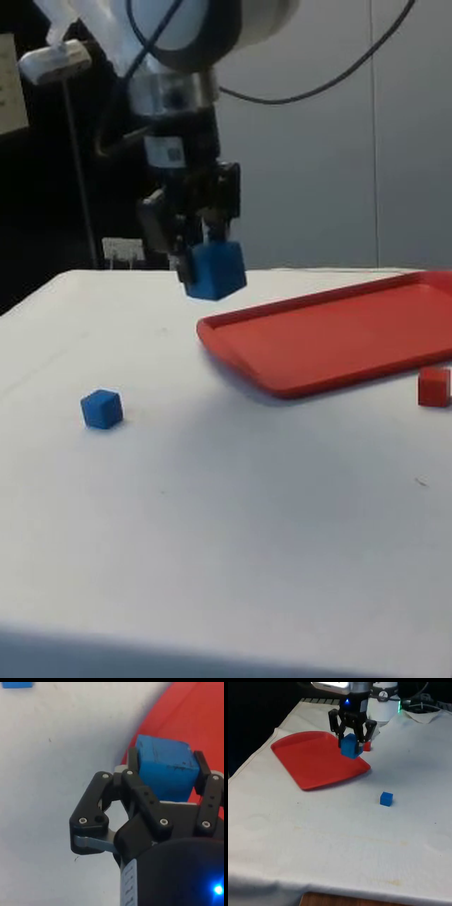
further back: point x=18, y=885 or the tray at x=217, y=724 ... Point x=18, y=885.
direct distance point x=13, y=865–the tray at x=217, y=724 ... 0.422 meters.
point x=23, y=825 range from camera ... 0.468 meters.
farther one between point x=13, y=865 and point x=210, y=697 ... Point x=13, y=865.
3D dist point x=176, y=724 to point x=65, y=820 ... 0.231 meters.
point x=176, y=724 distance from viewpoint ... 0.366 meters.
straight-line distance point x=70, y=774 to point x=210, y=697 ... 0.211 meters.
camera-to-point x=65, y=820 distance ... 0.467 meters.
